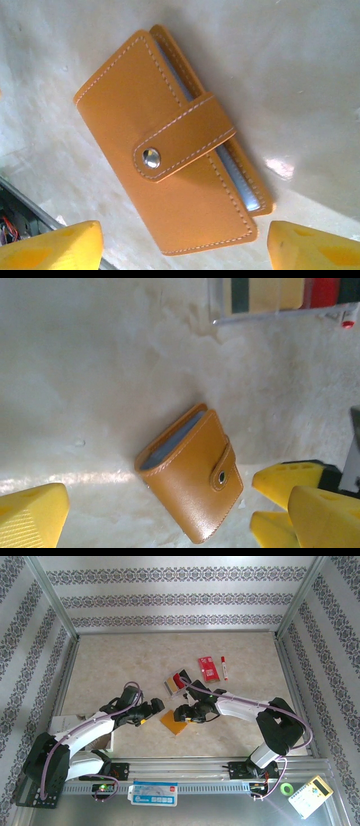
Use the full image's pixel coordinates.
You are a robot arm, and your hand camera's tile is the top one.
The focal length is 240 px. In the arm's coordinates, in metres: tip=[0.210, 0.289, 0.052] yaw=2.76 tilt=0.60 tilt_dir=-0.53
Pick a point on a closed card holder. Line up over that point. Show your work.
Closed card holder: pixel (166, 139)
Going straight down, the gripper lands at: (210, 206)
Error right in the image ≈ -0.020 m
Error up in the image ≈ 0.030 m
Image right, in the arm's axes = (cos(yaw), sin(yaw)) = (cos(2.76), sin(2.76)) = (-0.928, 0.372)
Image up, in the arm's axes = (-sin(yaw), cos(yaw)) = (-0.372, -0.928)
Move = error right * image right + error up * image up = -0.020 * (-0.928, 0.372) + 0.030 * (-0.372, -0.928) = (0.007, -0.035) m
Goal = tip + move = (0.210, 0.289) + (0.007, -0.035) = (0.217, 0.254) m
Distance to move = sqrt(0.007^2 + (-0.035)^2) = 0.036 m
Lined up already (within 0.02 m)? 0.036 >= 0.02, so no
